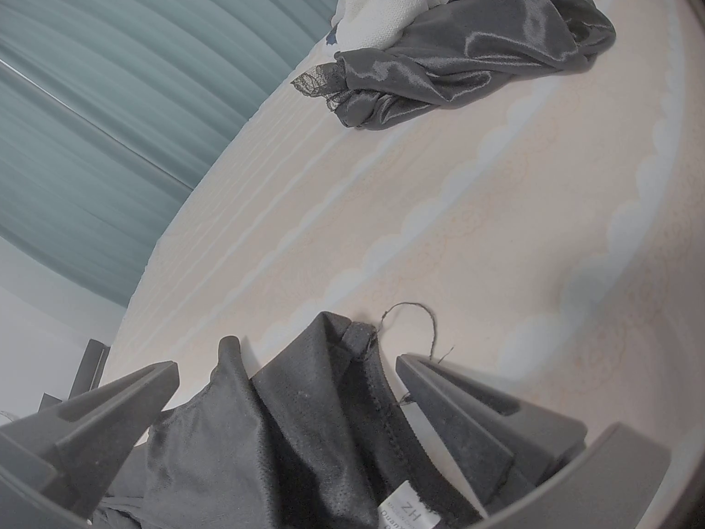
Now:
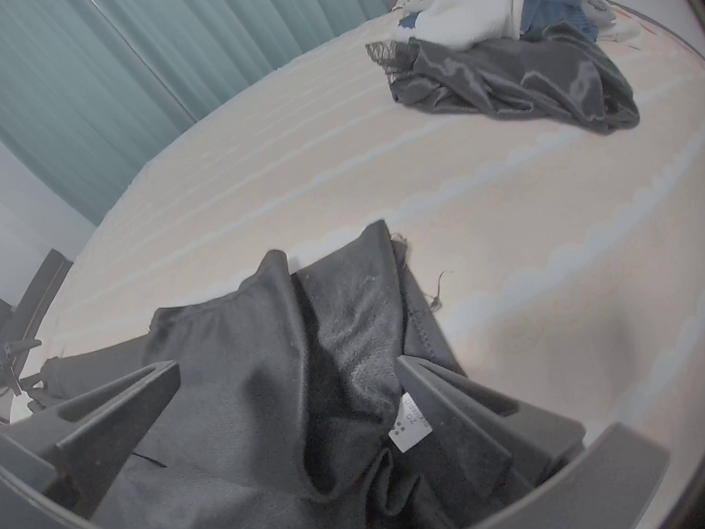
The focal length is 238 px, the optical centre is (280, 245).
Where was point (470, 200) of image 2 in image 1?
[441, 232]
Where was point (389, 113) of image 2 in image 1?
[342, 142]
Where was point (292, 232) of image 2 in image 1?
[265, 313]
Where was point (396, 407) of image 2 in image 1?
[374, 519]
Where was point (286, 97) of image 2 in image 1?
[256, 150]
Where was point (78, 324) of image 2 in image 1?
hidden
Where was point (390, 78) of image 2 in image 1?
[331, 105]
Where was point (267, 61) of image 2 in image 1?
[242, 116]
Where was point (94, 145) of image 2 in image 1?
[106, 235]
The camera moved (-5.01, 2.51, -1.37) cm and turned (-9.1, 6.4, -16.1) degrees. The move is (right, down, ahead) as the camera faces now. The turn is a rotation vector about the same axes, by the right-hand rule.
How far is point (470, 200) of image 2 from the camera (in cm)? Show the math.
In image 1: (441, 232)
Lens distortion: too large to triangulate
Estimated depth ≈ 12.2 cm
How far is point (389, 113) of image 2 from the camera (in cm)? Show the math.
In image 1: (342, 142)
Lens distortion: too large to triangulate
Estimated depth ≈ 22.4 cm
